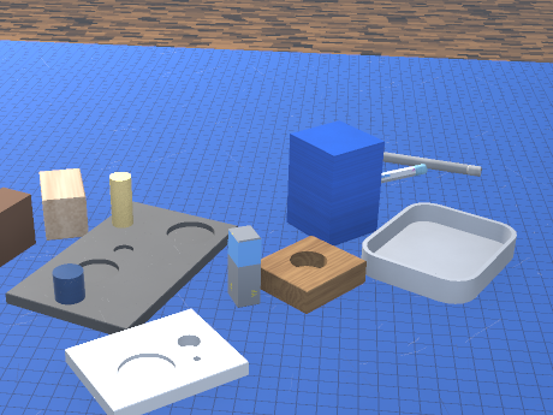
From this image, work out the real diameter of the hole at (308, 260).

About 3 cm.

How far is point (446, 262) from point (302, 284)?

About 12 cm.

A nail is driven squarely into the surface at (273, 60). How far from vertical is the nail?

About 0 degrees.

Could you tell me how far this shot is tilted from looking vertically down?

About 64 degrees.

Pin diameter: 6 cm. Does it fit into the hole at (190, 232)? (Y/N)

N.

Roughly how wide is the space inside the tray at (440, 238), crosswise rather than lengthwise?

About 8 cm.

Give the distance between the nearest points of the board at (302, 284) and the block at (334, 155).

About 2 cm.

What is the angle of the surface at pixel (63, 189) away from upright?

About 90 degrees.

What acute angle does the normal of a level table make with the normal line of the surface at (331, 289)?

About 90 degrees.

